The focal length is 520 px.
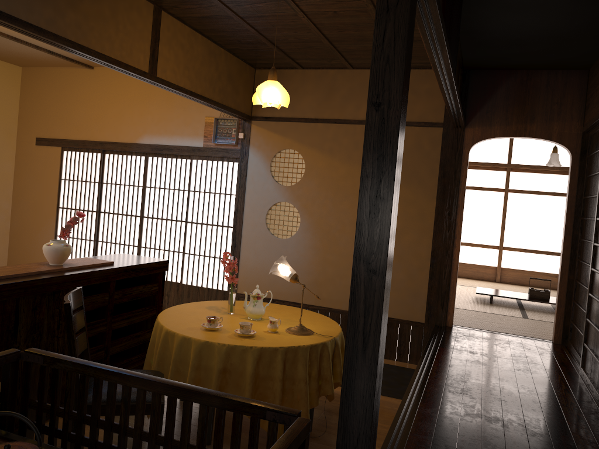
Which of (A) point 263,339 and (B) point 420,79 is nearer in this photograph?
(A) point 263,339

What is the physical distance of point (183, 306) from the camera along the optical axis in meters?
3.98

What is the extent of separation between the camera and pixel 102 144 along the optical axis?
6.67 meters

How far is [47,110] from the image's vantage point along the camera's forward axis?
6996mm

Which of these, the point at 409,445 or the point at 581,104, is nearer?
the point at 409,445

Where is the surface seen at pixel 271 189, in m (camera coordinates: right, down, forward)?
(-0.32, -0.22, 5.89)

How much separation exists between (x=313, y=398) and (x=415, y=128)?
123 inches

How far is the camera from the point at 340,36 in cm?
455

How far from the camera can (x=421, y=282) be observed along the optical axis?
17.5 ft

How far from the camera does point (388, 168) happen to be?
1546 millimetres

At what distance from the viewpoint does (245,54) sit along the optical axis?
5419 mm

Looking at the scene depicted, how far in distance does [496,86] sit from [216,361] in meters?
3.80

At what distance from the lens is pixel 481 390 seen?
3421 mm

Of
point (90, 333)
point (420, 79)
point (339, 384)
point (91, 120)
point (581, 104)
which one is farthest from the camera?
point (91, 120)

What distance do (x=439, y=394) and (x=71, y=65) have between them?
19.7ft

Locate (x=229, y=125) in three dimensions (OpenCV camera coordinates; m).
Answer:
(-0.82, -0.98, 6.06)

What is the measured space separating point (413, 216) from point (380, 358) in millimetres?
3895

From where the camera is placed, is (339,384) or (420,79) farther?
(420,79)

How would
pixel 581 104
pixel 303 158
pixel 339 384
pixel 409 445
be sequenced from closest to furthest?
1. pixel 409 445
2. pixel 339 384
3. pixel 581 104
4. pixel 303 158

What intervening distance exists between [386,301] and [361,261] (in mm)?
152

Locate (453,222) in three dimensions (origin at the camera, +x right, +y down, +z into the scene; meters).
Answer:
(1.54, 0.13, 5.21)

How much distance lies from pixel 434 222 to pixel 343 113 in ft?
4.98

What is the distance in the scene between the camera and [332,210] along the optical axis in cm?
564
